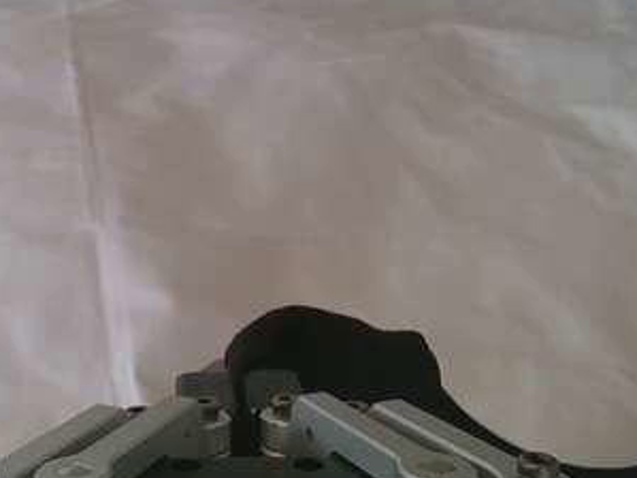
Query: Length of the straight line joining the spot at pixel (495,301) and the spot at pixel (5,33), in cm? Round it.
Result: Roughly 49 cm in a straight line.
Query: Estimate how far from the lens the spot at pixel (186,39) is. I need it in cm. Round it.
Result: The spot at pixel (186,39) sits about 73 cm away.
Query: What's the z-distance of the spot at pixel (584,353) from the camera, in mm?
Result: About 405 mm.
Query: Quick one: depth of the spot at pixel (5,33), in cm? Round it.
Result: Looks like 69 cm.
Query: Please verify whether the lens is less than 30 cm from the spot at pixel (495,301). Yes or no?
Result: no
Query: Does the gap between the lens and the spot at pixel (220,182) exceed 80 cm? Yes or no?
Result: no
